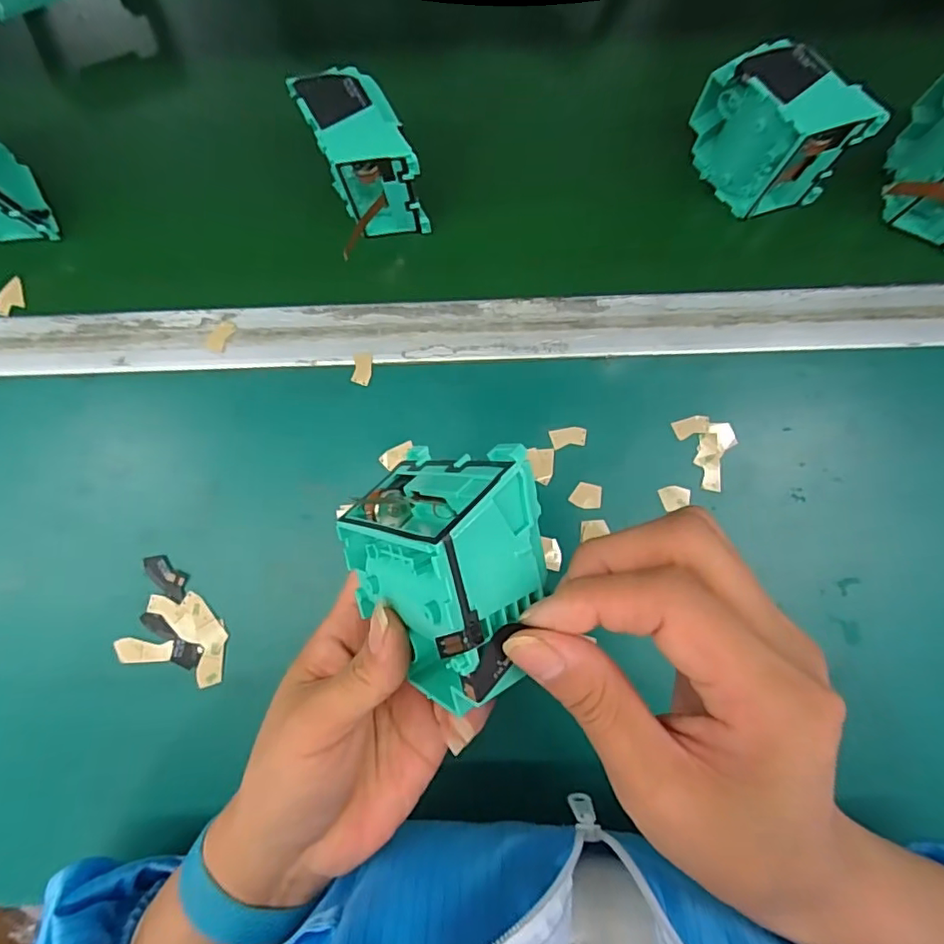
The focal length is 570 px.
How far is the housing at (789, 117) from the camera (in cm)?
31.5
